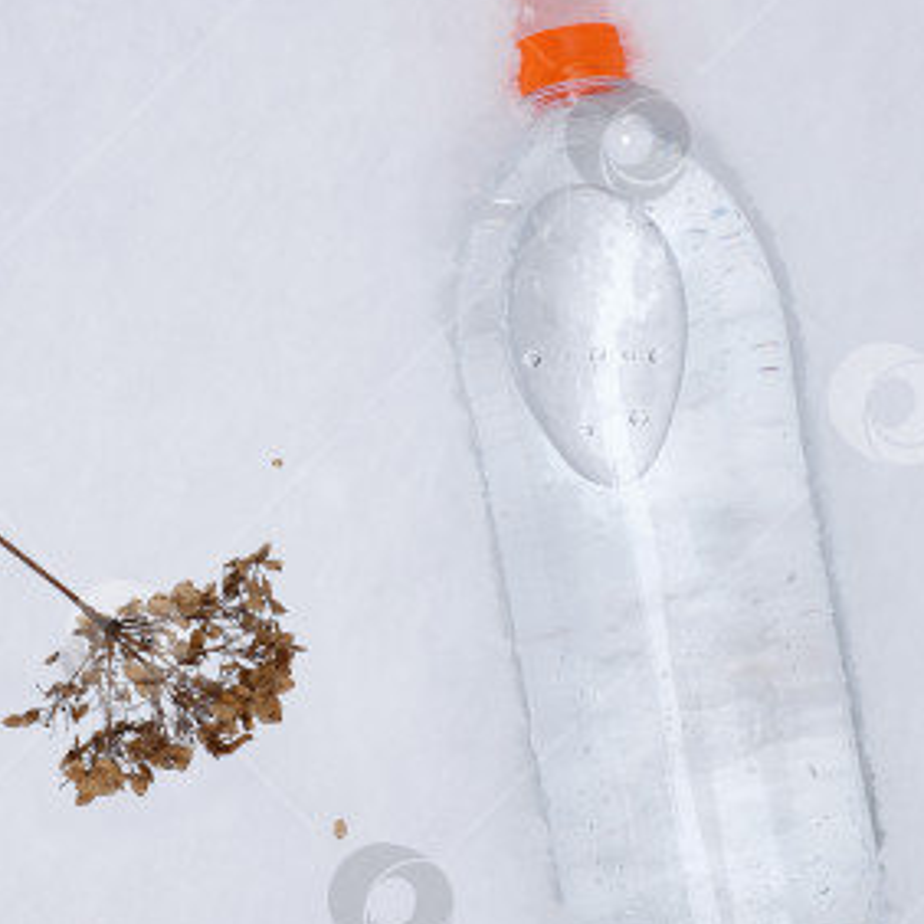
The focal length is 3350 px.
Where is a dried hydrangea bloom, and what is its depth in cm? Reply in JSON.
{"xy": [168, 679], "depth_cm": 93.0}
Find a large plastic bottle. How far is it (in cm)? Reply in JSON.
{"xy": [676, 604], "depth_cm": 108.1}
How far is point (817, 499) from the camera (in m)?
1.09
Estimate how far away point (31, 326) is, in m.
1.09
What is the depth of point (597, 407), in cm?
107.4
